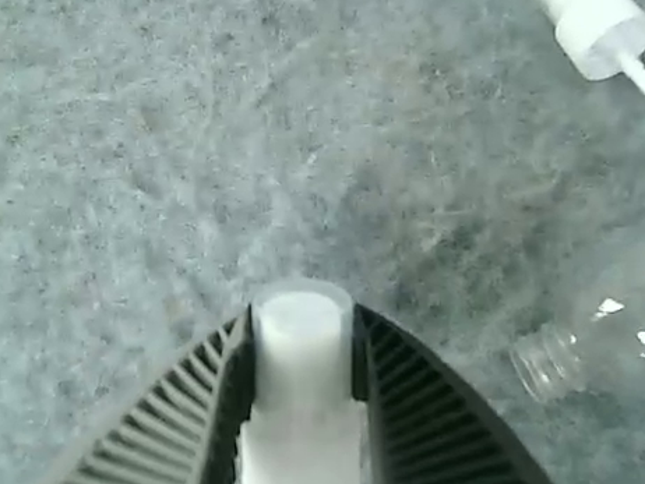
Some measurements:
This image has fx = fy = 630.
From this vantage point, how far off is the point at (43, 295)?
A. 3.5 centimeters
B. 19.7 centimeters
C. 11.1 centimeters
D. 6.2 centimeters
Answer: B
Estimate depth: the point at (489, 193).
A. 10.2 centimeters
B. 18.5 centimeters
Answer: B
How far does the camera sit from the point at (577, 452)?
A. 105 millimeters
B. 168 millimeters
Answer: B
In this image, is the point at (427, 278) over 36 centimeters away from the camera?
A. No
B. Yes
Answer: A
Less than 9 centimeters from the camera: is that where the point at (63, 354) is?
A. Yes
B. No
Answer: B
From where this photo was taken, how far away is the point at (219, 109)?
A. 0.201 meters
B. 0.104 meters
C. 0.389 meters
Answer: A
